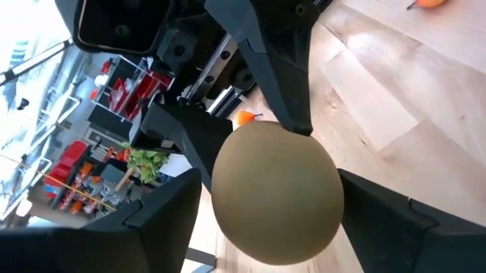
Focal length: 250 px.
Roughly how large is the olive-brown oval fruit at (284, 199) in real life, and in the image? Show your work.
Real size ≈ 4.7 cm
Endpoints: (213, 169), (339, 222)
Size in the image = √((339 - 213)² + (222 - 169)²) = 137 px
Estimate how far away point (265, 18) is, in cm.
11.4
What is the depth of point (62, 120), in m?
4.836
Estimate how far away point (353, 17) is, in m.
0.376
